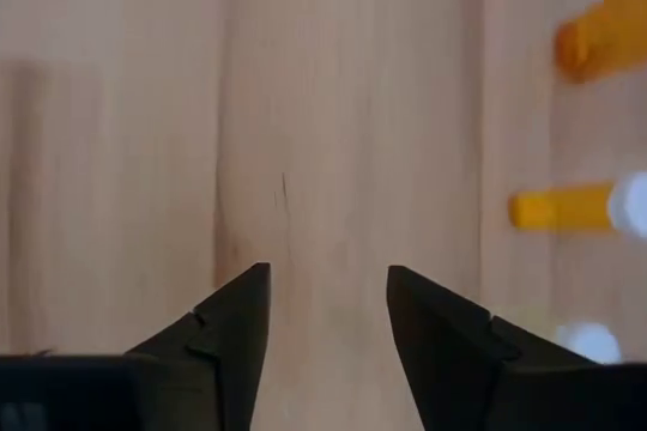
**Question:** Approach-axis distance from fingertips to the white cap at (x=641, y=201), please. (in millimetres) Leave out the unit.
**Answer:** 57

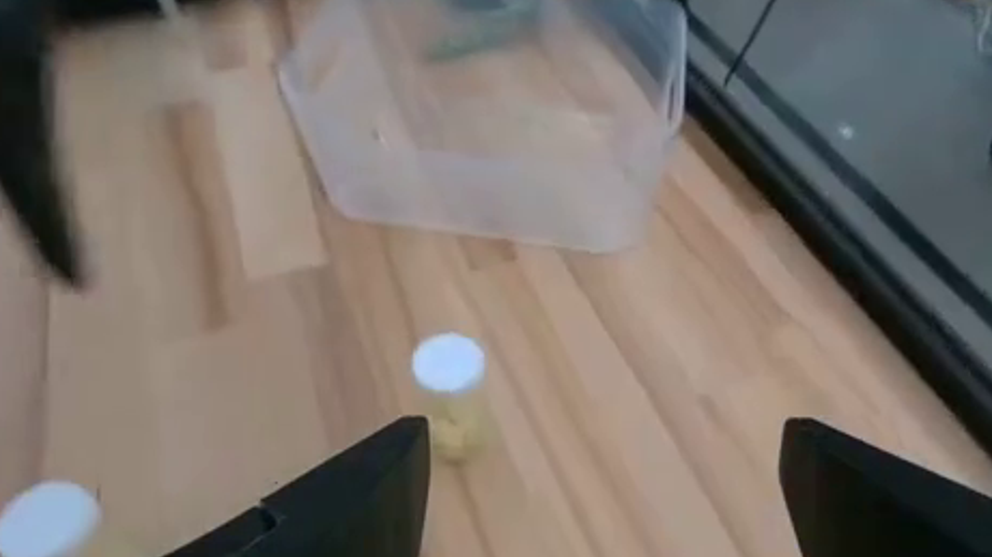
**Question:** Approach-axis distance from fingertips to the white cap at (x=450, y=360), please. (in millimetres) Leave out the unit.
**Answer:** 142

